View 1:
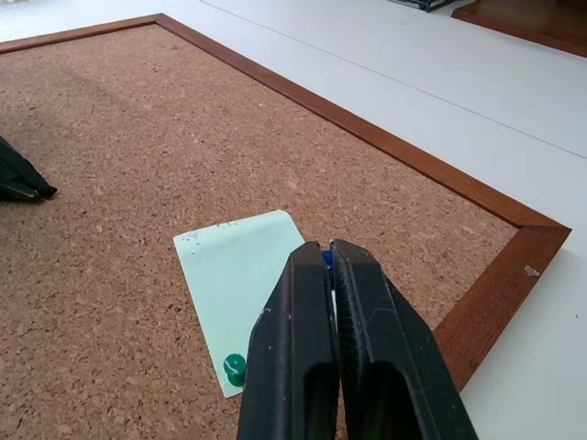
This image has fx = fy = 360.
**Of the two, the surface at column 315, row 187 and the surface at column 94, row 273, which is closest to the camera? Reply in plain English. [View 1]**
The surface at column 94, row 273 is nearer.

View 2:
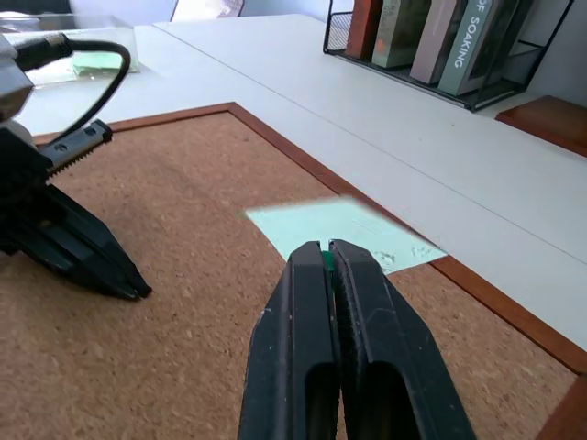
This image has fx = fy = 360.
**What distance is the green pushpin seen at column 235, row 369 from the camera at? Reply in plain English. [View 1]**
It's 11 centimeters away.

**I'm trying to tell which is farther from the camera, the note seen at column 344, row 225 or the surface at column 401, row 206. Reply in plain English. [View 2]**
The surface at column 401, row 206 is the more distant one.

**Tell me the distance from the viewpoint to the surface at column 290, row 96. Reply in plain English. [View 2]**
That's 48 centimeters.

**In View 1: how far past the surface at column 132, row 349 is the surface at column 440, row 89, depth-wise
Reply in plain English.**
That's about 18 centimeters.

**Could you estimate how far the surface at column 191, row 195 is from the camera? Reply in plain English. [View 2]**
Close to 27 centimeters.

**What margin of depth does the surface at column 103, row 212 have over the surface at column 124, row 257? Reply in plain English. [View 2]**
About 5 centimeters.

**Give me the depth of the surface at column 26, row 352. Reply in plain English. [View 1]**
I'd say 12 centimeters.

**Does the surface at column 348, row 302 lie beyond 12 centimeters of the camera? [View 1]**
no

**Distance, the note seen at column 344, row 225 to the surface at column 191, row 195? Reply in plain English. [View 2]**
Just about 11 centimeters.

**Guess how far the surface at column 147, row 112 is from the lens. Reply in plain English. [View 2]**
Approximately 40 centimeters.

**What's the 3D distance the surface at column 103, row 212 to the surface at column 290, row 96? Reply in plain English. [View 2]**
Best guess: 31 centimeters.

